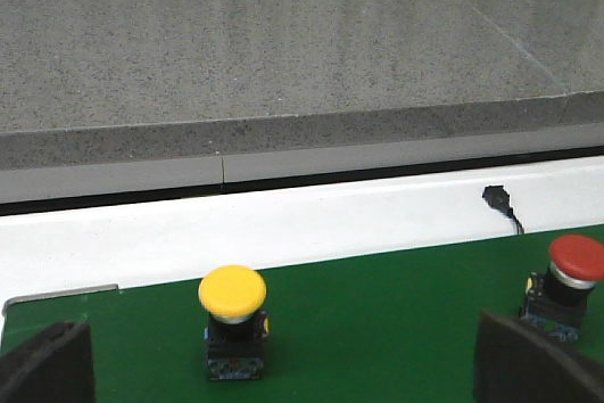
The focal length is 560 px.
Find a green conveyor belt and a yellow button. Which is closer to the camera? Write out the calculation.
Green conveyor belt: at (371, 345), depth: about 38.2 cm
Yellow button: at (232, 292), depth: about 32.4 cm
Compare the depths: 32.4 < 38.2
Closer: yellow button
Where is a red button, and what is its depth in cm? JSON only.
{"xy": [579, 256], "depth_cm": 34.3}
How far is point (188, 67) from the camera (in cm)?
60.8
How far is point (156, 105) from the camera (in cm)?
54.8
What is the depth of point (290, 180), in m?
0.62
